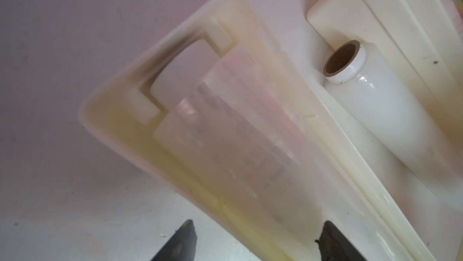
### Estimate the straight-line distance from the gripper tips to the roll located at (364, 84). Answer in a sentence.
Distance from the claw tips to the roll located at (364, 84) is estimated at 15.0 cm.

